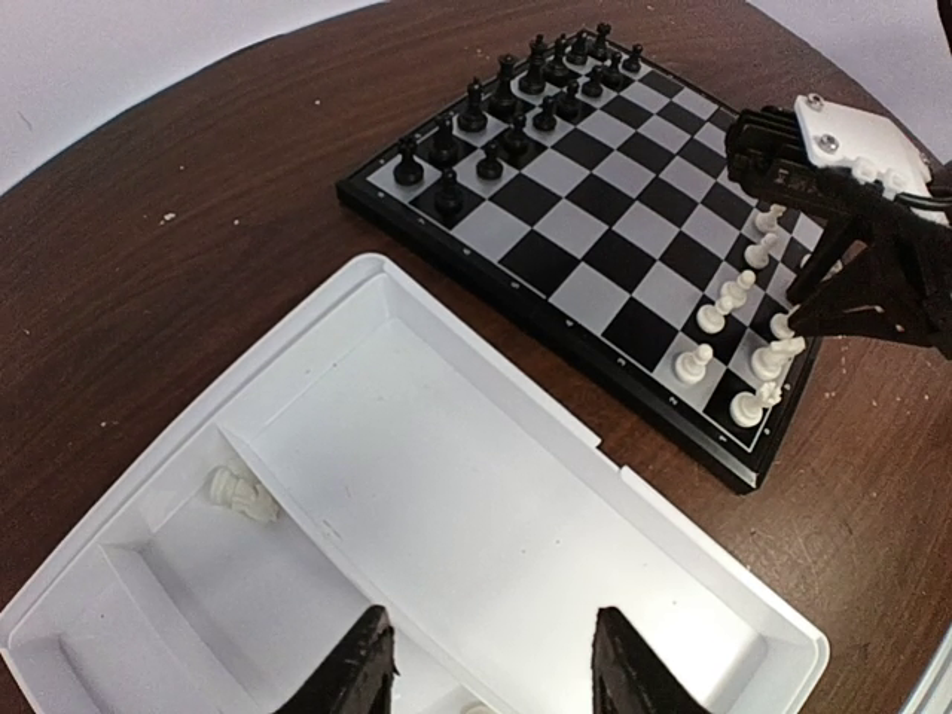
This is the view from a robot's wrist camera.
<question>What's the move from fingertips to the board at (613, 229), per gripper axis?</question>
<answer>6.6 centimetres right, then 4.9 centimetres up, then 21.6 centimetres forward</answer>
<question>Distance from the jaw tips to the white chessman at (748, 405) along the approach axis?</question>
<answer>13.5 centimetres</answer>
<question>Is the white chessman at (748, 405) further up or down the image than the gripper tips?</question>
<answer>up</answer>
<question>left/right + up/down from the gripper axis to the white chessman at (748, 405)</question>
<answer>12.5 centimetres right, then 2.0 centimetres down</answer>
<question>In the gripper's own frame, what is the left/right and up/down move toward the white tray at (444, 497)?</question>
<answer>2.3 centimetres left, then 5.3 centimetres down</answer>
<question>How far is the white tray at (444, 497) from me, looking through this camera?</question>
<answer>21.6 centimetres</answer>
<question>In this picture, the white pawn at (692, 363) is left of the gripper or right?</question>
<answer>right</answer>
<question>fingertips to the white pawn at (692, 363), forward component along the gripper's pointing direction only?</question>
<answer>14.7 centimetres</answer>
